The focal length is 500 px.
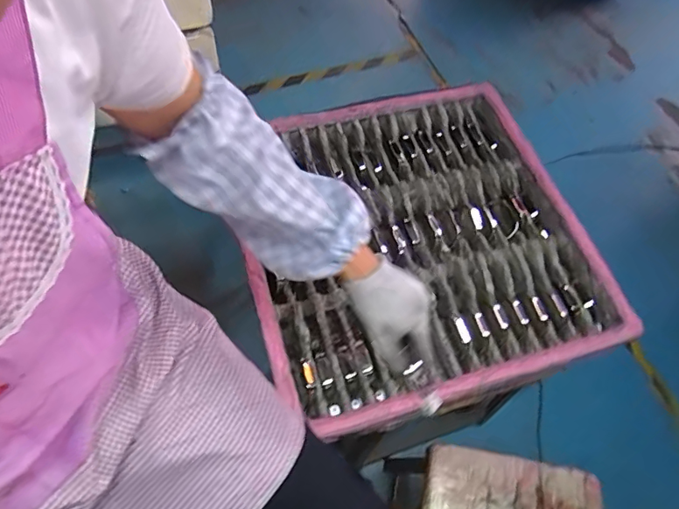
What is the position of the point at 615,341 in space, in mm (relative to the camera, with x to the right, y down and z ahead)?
(424, 134, 762)

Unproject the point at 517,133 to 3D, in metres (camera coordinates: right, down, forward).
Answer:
(0.332, -0.226, 0.926)

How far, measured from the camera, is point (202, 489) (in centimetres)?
50.6

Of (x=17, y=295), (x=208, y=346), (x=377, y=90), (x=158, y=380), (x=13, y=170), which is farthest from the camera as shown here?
(x=377, y=90)

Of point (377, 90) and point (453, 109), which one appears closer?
point (453, 109)

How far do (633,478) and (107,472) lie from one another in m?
1.430

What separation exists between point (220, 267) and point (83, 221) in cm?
104.1

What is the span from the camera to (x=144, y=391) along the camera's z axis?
488mm

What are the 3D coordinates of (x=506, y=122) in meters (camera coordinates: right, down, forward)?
(0.323, -0.256, 0.961)

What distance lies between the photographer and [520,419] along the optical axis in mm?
1482

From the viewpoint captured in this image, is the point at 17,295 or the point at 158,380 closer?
the point at 17,295

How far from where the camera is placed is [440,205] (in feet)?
2.920

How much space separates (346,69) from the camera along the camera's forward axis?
6.410ft

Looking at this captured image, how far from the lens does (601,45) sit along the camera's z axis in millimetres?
1911

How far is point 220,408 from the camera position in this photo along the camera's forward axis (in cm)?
52.8

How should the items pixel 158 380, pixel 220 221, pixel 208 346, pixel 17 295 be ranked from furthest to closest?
pixel 220 221 → pixel 208 346 → pixel 158 380 → pixel 17 295

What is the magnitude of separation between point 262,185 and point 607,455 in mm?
1416

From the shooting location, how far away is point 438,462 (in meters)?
0.812

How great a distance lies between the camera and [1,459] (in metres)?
0.384

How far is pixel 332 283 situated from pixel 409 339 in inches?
11.91

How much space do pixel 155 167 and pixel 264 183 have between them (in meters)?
0.114

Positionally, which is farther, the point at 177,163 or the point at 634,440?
the point at 634,440

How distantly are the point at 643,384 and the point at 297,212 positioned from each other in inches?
51.12
